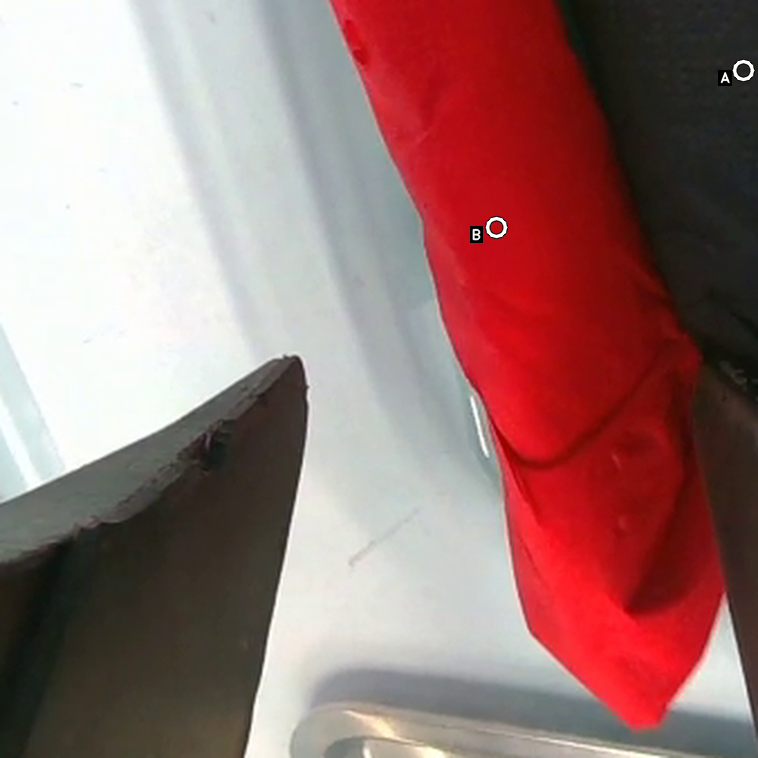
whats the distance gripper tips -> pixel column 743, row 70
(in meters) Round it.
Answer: 0.07
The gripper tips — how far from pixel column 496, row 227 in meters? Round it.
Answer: 0.03
